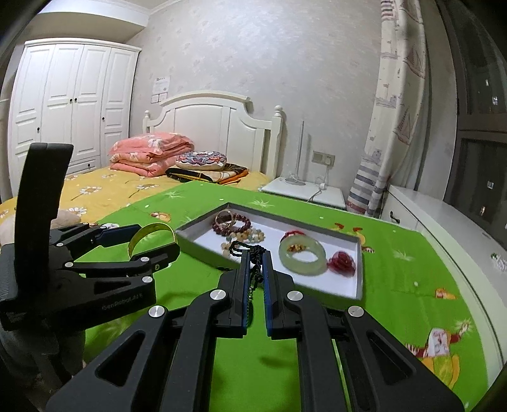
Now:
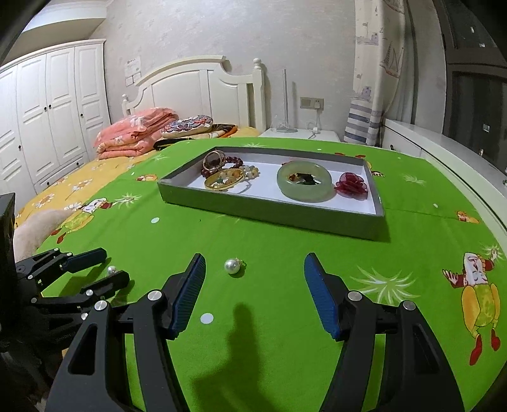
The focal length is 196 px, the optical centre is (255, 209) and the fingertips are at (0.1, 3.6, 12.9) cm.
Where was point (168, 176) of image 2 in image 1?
[183, 227]
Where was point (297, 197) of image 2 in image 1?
[293, 269]
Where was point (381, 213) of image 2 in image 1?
[361, 296]
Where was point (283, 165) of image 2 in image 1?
[286, 236]
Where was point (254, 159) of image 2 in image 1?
[262, 221]
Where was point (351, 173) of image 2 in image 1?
[344, 252]
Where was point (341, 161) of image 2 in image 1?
[338, 236]
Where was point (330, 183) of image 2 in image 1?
[324, 258]
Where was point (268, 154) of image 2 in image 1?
[275, 220]
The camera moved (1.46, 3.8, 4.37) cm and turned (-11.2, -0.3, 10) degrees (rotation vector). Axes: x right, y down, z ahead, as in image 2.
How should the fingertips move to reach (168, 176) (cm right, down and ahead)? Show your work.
Same point in image 1: (183, 227)
Lens distortion: too large to triangulate
Depth ≈ 27.5 cm
Right of the camera ≈ -13.3 cm
Down from the camera ≈ -5.0 cm
From the fingertips = (right, down, depth) − fingertips = (-13.3, -5.0, 27.5) − (0.1, 3.6, 12.9) = (-13.4, -8.6, 14.6) cm
If I closed now, would that point be between the fingertips? no
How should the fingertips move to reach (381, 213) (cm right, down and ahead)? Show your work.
Same point in image 1: (361, 296)
Lens distortion: too large to triangulate
Depth ≈ 16.7 cm
Right of the camera ≈ 12.7 cm
Down from the camera ≈ 0.4 cm
From the fingertips = (right, down, depth) − fingertips = (12.7, 0.4, 16.7) − (0.1, 3.6, 12.9) = (12.6, -3.2, 3.8) cm
If I closed now, would that point be between the fingertips? no
